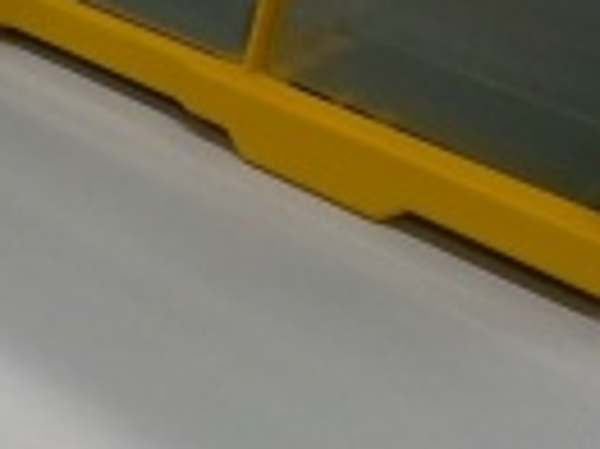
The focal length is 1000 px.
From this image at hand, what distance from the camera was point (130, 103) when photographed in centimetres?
35.6

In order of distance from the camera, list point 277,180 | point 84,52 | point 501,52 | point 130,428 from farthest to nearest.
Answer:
1. point 84,52
2. point 277,180
3. point 501,52
4. point 130,428

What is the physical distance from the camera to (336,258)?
294 mm

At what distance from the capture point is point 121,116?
34.4 centimetres

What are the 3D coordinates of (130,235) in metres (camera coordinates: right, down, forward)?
(-0.047, 0.003, 0.278)

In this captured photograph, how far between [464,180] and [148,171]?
0.09 m

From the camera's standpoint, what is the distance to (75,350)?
0.23 m

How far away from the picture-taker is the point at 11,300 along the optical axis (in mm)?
237

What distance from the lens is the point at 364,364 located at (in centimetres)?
25.3

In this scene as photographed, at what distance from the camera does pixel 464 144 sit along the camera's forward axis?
312 mm

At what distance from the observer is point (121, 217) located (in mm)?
285

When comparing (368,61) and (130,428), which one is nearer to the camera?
(130,428)

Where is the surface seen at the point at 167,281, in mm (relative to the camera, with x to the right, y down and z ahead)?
(-35, 15, 263)

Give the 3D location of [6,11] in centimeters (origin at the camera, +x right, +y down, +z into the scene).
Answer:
(-10.8, -8.0, 36.0)

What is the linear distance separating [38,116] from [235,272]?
0.334 ft

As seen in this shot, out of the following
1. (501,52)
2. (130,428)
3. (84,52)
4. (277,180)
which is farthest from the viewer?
(84,52)

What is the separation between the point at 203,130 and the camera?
0.35 meters

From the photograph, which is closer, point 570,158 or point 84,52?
point 570,158

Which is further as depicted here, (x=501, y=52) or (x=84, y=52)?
(x=84, y=52)

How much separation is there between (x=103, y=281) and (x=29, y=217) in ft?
0.11

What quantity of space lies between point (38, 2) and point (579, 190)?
0.19 m

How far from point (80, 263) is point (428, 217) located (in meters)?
0.11

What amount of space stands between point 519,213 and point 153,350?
11.4 centimetres
